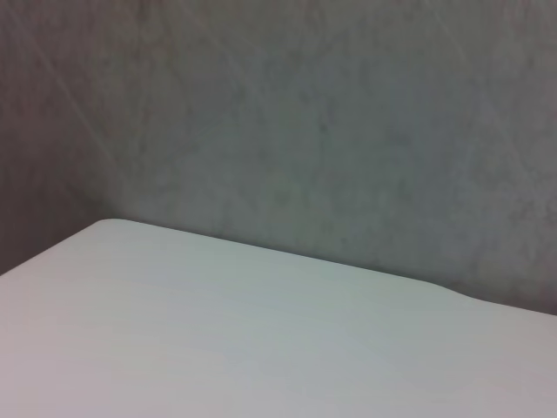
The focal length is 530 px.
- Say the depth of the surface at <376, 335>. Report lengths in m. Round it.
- 0.46 m
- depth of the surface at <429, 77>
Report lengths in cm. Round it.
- 54 cm
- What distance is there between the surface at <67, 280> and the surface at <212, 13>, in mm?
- 306 mm
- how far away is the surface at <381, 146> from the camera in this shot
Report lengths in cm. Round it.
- 57 cm
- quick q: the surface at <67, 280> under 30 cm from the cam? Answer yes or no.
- no
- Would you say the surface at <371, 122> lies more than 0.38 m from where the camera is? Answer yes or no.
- yes
